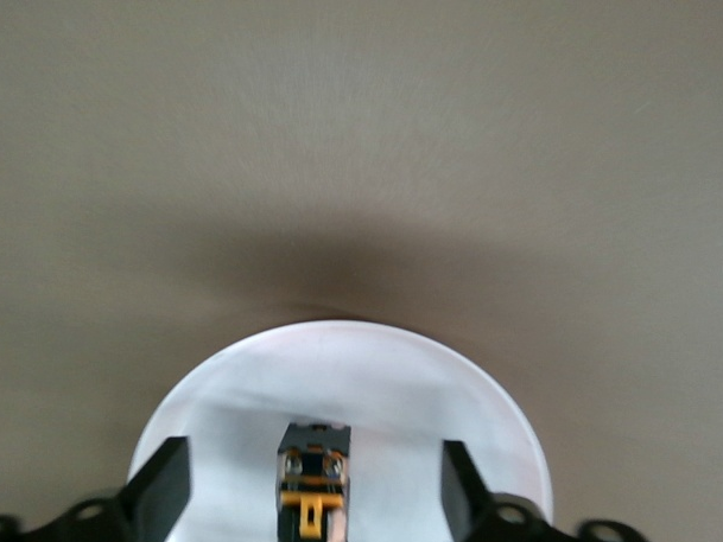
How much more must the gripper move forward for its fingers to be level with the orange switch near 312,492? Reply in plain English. Counting only the direction the gripper points, the orange switch near 312,492 is ahead of the jaw tips by 0.4 inches.
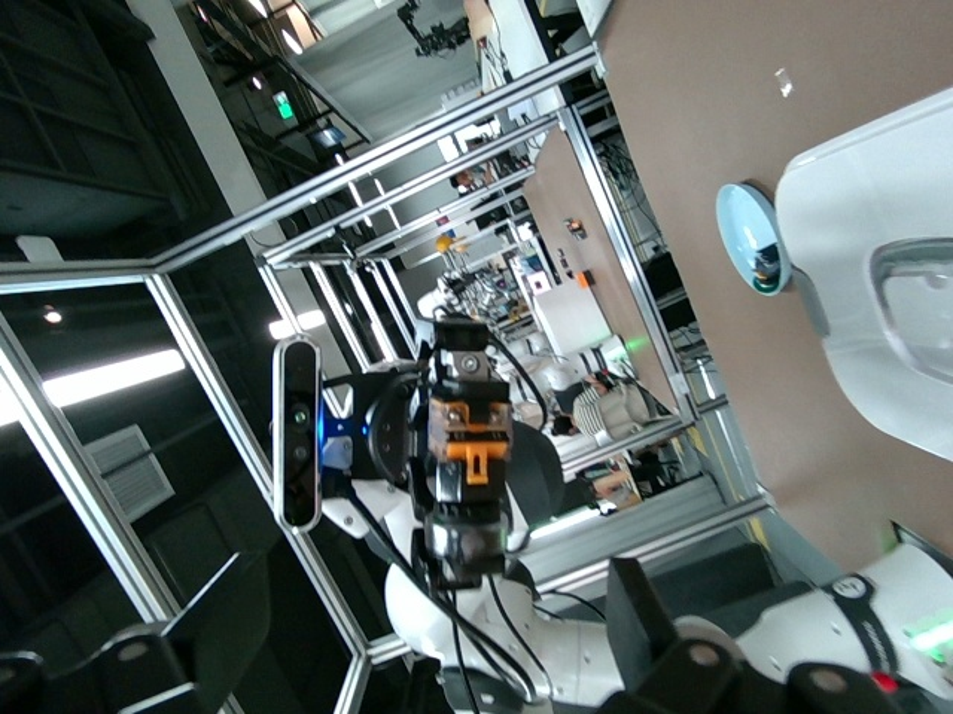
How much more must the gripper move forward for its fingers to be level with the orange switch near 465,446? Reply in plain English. Counting only the direction the gripper points, the orange switch near 465,446 is ahead of the jaw tips by 2.9 inches.
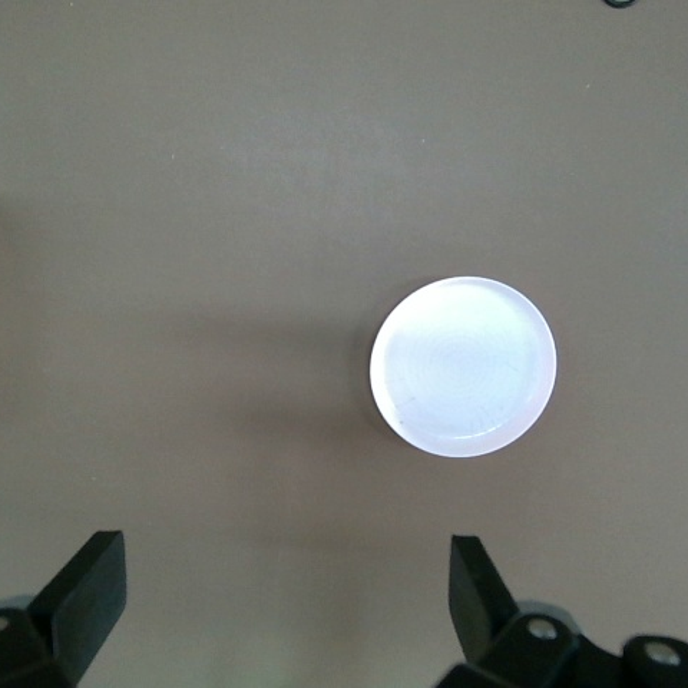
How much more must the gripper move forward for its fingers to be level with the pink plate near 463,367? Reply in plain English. Counting only the direction the gripper points, the pink plate near 463,367 is ahead of the jaw tips by 15.8 inches.
